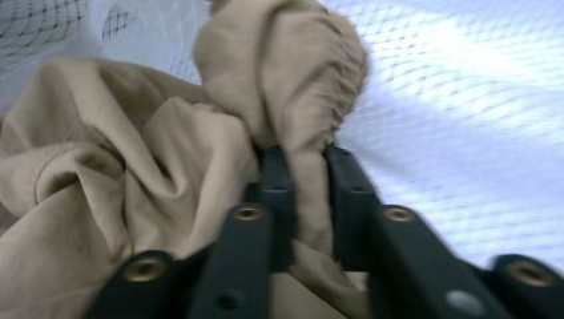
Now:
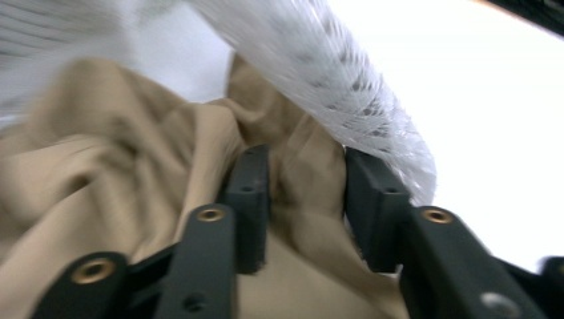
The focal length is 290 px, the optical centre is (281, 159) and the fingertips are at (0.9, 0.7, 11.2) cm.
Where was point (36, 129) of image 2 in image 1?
[15, 136]
